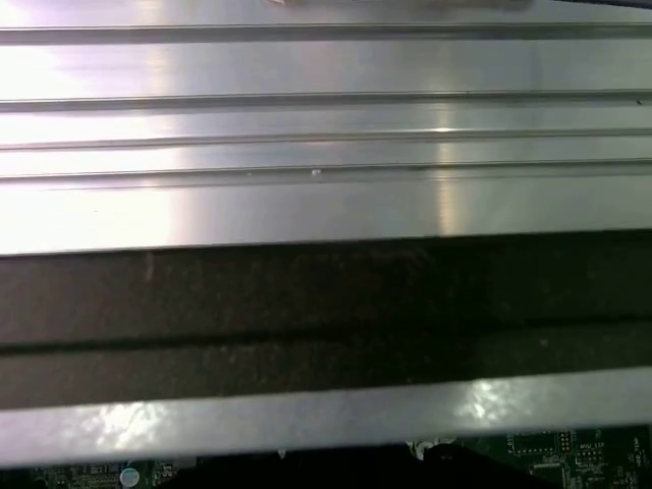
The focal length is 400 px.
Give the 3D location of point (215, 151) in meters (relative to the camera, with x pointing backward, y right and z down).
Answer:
(-0.218, -0.060, -0.053)

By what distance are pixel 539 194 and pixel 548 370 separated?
0.219m

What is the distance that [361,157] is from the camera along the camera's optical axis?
0.222 m

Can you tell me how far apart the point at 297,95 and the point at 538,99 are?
0.136 metres

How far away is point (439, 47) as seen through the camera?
0.735 feet

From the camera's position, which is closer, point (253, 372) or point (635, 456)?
point (253, 372)

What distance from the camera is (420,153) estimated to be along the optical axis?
22.4cm

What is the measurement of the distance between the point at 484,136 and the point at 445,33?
0.062 meters

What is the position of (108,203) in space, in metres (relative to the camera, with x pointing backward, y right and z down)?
(-0.215, -0.117, -0.025)

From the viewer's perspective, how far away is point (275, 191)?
0.220m

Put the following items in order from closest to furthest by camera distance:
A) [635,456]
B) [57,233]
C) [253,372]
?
[253,372] < [635,456] < [57,233]

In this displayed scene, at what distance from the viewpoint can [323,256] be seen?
0.036 meters

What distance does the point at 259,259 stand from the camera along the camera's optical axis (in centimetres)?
3.6

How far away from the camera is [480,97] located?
0.225 meters

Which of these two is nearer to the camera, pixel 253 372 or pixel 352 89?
pixel 253 372

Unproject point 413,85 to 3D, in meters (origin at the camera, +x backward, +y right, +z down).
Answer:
(-0.223, 0.048, -0.091)

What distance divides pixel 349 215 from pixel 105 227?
132mm

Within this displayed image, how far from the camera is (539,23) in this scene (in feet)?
0.746

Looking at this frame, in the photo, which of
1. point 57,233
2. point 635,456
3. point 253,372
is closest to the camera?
point 253,372

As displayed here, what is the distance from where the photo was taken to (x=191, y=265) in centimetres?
3.5

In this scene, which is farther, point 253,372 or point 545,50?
point 545,50

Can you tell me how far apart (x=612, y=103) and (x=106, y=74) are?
28.3cm

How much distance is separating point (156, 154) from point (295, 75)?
87 mm
